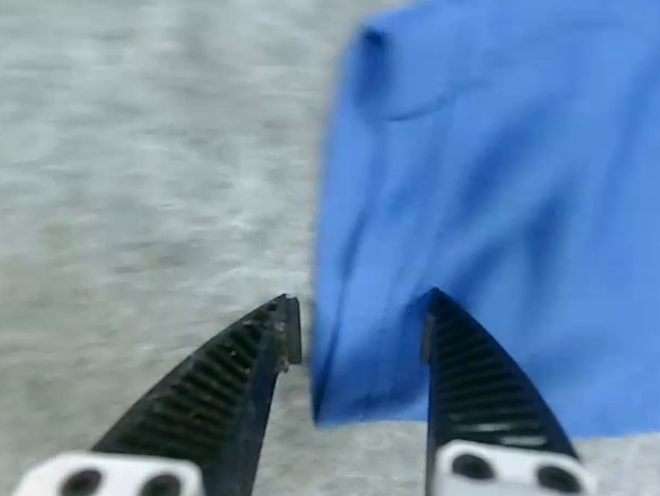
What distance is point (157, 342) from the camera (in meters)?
0.13

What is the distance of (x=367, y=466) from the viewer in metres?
0.17

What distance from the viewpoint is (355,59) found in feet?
0.33

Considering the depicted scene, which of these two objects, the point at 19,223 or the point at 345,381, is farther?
the point at 345,381

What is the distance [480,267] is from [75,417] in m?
0.12

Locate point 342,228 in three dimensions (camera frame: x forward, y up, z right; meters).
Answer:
(0.117, 0.005, 0.003)

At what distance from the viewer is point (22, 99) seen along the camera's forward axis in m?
0.10

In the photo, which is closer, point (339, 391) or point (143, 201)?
point (143, 201)

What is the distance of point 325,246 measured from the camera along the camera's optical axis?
4.69 inches

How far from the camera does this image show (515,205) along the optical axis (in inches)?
4.63

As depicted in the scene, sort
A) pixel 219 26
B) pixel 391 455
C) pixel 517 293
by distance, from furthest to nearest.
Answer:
pixel 391 455 > pixel 517 293 > pixel 219 26

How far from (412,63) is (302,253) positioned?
50 millimetres

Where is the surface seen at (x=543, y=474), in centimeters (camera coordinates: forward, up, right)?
(7.6, -3.5, 3.3)

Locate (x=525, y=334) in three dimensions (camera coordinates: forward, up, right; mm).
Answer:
(130, -23, 51)

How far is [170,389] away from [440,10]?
0.09 metres

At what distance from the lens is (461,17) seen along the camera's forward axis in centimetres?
9.7

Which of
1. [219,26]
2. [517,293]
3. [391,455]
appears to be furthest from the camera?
[391,455]

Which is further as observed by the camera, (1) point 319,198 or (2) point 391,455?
(2) point 391,455

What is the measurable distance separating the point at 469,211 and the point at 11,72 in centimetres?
10.2

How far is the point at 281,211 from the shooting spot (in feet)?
0.38

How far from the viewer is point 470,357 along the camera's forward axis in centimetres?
10.4

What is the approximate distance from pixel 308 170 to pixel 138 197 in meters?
0.04

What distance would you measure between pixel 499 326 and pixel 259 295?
0.207 ft
